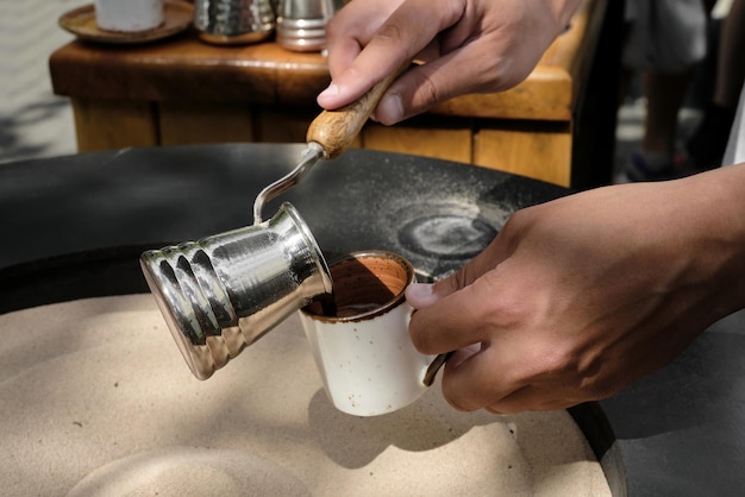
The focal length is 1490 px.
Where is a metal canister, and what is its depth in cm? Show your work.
Location: (236, 285)
Edges: (167, 321), (317, 245)
Span in the image = √((317 − 167)² + (321 − 245)²) = 168 px
Actual span ≈ 7.7 cm
Distance = focal length × actual span ÷ span in the image = 1490 × 7.7 ÷ 168 = 68.3 cm
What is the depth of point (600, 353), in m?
0.685
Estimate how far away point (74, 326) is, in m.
0.888
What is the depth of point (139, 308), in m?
0.911
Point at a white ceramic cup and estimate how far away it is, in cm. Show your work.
Location: (367, 335)
Edges: (362, 252), (373, 415)
Span in the image = √((373 − 362)² + (415 − 252)²) = 163 px
Actual span ≈ 8.0 cm
Distance = focal length × actual span ÷ span in the image = 1490 × 8.0 ÷ 163 = 73.1 cm
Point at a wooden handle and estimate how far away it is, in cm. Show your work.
Location: (348, 119)
Edges: (319, 144), (408, 64)
Span in the image = √((408 − 319)² + (144 − 64)²) = 120 px
Actual span ≈ 6.3 cm
Distance = focal length × actual span ÷ span in the image = 1490 × 6.3 ÷ 120 = 78.2 cm
